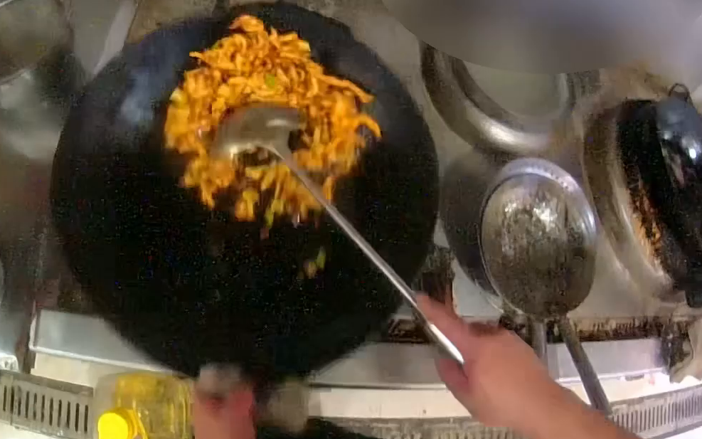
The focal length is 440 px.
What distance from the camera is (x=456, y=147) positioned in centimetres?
87.1

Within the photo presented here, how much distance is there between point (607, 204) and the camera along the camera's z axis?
2.862 ft

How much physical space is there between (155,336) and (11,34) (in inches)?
24.29

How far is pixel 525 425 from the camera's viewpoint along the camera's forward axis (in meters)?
0.315

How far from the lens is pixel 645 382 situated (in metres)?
1.617

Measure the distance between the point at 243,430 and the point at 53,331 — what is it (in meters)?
0.422

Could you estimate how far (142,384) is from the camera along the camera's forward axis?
1158 millimetres

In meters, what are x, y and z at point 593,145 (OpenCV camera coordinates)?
(0.572, -0.174, 0.902)

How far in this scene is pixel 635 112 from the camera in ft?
3.135

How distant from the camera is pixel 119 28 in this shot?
808 millimetres

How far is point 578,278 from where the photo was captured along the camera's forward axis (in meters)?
0.728

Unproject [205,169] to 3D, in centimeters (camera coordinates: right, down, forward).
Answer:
(-20.9, -7.4, 60.8)

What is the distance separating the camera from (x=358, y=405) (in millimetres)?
1343

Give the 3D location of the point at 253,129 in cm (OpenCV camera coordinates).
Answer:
(-12.1, -11.3, 53.3)
